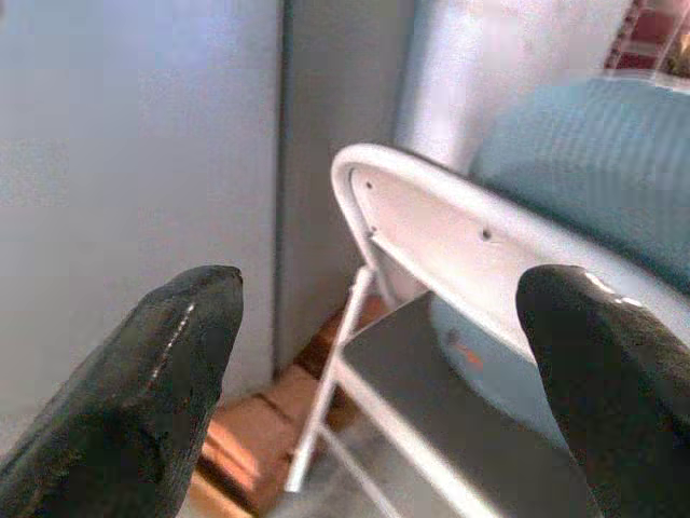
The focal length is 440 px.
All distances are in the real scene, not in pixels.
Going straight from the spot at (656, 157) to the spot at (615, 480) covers 23.5 cm.
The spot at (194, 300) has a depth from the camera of 7.3 cm.
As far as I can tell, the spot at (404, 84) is 82.1 cm from the camera.
